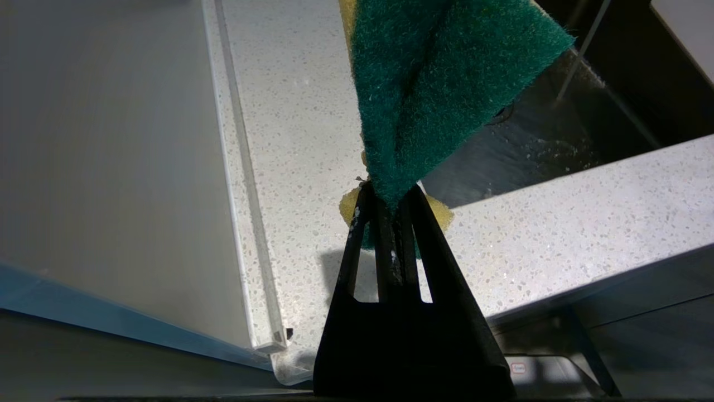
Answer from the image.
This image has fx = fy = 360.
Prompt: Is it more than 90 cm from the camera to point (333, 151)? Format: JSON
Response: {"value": false}

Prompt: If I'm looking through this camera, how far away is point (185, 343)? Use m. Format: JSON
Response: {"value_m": 0.168}

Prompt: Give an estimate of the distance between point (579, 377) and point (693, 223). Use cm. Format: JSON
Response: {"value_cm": 75.1}

